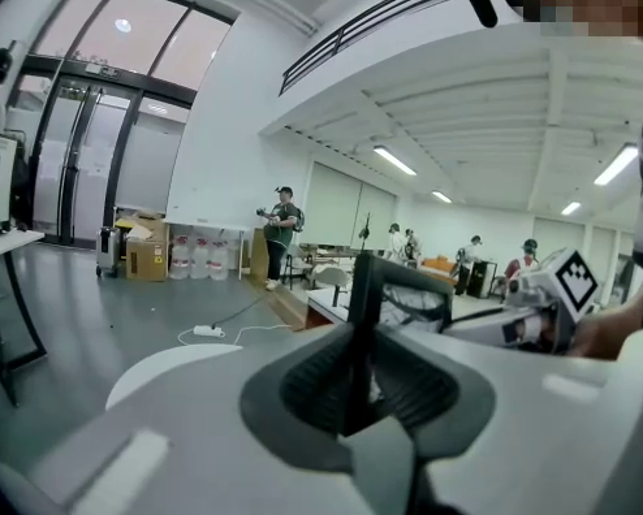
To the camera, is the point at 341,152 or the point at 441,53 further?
the point at 341,152

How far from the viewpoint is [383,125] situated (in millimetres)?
2039

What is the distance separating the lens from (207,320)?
1804 mm

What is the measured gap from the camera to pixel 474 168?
103.91 inches

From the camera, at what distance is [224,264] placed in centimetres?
281.6

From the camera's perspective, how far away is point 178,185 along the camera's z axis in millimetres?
2611

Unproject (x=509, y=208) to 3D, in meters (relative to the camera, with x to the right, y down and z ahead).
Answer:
(4.731, -1.108, 3.479)

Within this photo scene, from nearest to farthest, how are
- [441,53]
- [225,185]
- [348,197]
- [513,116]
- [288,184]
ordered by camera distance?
1. [441,53]
2. [513,116]
3. [225,185]
4. [288,184]
5. [348,197]

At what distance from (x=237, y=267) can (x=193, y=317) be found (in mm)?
1416

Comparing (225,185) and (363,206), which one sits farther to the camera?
(363,206)

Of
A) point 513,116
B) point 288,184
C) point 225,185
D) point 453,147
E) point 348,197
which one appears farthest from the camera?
point 348,197

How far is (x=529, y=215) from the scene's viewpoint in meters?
3.12

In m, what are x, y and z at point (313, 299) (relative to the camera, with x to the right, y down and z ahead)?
(-0.074, 0.355, 1.667)

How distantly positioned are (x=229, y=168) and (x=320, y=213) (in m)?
2.13

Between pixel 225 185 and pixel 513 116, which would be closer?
pixel 513 116

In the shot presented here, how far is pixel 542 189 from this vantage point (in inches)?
81.05

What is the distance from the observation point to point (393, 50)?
0.87 m

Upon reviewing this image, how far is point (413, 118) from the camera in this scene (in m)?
1.92

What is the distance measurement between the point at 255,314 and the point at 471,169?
4155 millimetres

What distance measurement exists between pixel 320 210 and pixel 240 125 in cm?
236.0

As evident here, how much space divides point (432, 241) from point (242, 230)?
4961 mm

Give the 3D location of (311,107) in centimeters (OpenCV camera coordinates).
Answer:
(-18.1, -173.3, 190.9)

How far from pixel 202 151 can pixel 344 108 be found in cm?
224.9
